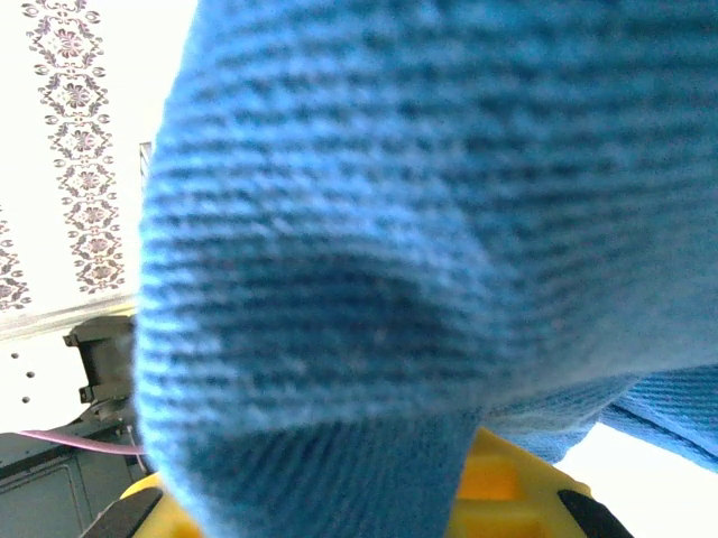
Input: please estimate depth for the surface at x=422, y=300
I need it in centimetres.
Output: I'd estimate 5.5 centimetres.
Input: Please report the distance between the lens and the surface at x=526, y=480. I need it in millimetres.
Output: Somewhere near 66 millimetres.
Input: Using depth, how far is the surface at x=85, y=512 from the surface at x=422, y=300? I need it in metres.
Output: It comes to 1.648 metres.
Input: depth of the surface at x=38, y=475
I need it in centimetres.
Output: The depth is 128.4 centimetres.
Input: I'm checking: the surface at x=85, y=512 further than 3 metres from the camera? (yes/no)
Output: no
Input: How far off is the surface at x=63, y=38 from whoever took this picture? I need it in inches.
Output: It's roughly 18.5 inches from the lens.
